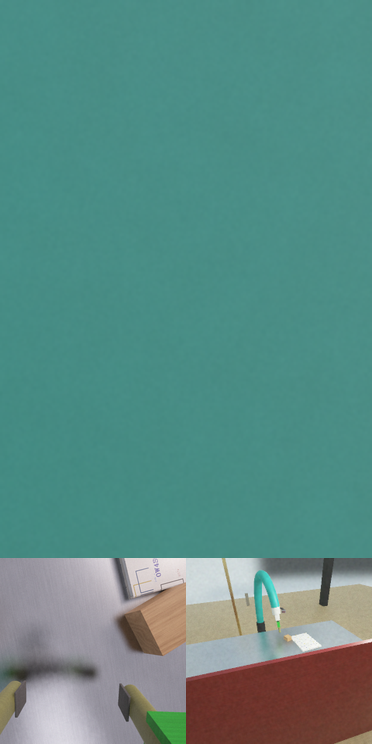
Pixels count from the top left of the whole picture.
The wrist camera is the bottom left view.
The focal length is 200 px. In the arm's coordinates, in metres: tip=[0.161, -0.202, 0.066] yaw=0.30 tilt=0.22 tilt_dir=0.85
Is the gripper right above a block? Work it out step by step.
Block: pixel (164, 620)
Spot straight below the gripper: (65, 681)
Error right in the picture ≈ 0.080 m
Error up in the picture ≈ 0.060 m
Picture right, in the arm's axes = (cos(yaw), sin(yaw)) = (cos(0.30), sin(0.30)) = (0.955, 0.296)
Picture up, in the arm's axes = (-sin(yaw), cos(yaw)) = (-0.296, 0.955)
Move = error right × picture right + error up × picture up = 0.080 × (0.955, 0.296) + 0.060 × (-0.296, 0.955) = (0.059, 0.081) m
Target = tip + move = (0.161, -0.202) + (0.059, 0.081) = (0.220, -0.121) m
Length of the move = √(0.059² + 0.081²) = 0.100 m
Lined up (within 0.02 m)? 0.100 ≥ 0.02, so no
